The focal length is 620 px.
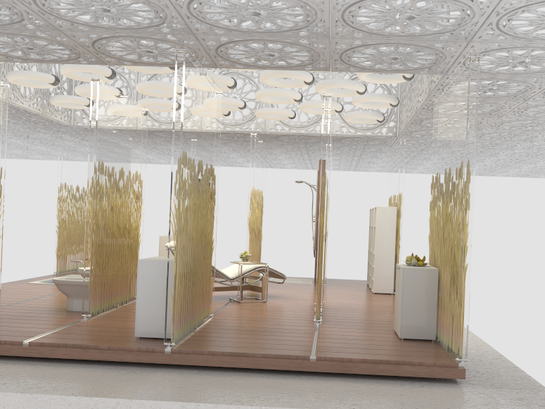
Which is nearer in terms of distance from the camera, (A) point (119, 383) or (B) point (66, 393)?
(B) point (66, 393)

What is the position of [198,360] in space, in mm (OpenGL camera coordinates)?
(-627, -1321, -5286)

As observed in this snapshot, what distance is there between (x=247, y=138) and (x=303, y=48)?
6.58 m

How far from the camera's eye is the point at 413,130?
34.7 ft

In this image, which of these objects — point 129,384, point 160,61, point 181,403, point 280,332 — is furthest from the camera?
point 160,61

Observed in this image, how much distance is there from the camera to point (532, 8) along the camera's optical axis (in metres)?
4.62

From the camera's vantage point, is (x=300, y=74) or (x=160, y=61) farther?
(x=300, y=74)

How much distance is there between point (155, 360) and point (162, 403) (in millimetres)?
985

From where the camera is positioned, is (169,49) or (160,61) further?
(160,61)

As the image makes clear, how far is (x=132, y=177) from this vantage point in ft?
26.6

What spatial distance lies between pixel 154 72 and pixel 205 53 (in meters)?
2.07

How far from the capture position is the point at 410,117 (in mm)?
9734

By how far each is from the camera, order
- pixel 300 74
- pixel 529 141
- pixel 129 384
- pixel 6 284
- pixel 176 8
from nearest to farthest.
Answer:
pixel 129 384 < pixel 176 8 < pixel 300 74 < pixel 6 284 < pixel 529 141

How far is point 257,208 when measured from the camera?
11.0 meters

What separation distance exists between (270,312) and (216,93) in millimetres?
2776

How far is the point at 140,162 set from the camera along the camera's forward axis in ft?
27.6

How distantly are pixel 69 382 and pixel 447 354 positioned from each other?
3.20 metres

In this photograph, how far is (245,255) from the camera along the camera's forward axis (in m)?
8.82

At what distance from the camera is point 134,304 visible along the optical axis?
8075mm

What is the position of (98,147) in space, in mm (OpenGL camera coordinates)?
(-1893, 616, -6903)

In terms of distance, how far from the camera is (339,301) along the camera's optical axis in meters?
9.14

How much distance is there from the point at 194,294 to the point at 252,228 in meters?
4.34

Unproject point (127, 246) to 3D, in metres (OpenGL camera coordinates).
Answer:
(-1.83, -0.54, -7.98)
